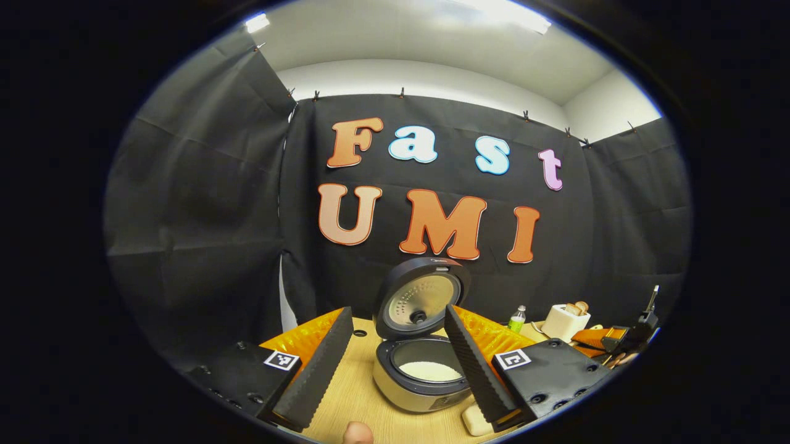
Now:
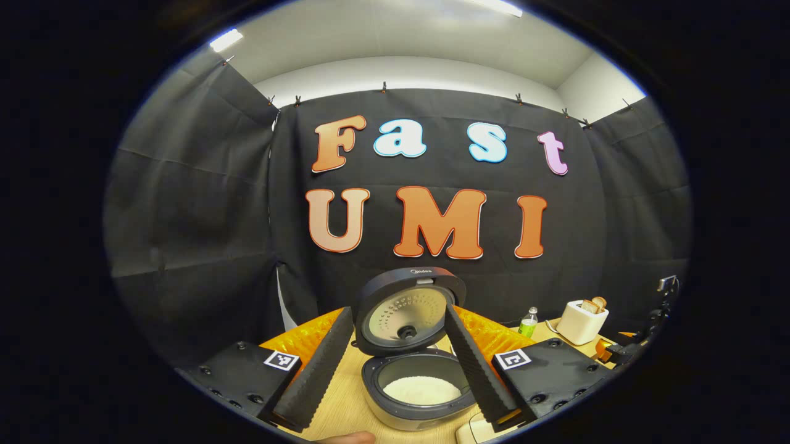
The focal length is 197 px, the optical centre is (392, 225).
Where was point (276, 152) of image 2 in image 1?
[291, 144]
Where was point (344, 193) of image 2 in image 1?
[357, 190]
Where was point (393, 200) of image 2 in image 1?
[403, 200]
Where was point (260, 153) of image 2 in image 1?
[276, 143]
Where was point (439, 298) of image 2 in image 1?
[449, 288]
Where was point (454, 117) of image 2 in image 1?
[465, 129]
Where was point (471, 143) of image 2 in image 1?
[478, 155]
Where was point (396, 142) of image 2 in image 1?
[410, 147]
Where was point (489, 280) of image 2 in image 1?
[483, 279]
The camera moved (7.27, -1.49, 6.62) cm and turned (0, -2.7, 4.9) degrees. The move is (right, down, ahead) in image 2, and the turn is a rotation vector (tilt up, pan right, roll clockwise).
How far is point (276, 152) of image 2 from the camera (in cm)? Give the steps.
In image 1: (291, 144)
Lens distortion: too large to triangulate
Depth by eye: about 89.8 cm
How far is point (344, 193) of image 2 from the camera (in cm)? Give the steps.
In image 1: (357, 190)
Lens distortion: small
Corrected for the turn = (357, 190) rotated by (0, 2.7, -4.9) degrees = (364, 193)
Shift in x = 364 - 344 = 20 px
Pixels from centre = 364 - 392 = -28 px
Depth = (focal length * move right - pixels from centre * move ahead) / shift = (197 * 7.27 - (-28) * 6.62) / 20 = (1432.19 - (-185.36)) / 20 = 1617.55 / 20 = 80.9 cm
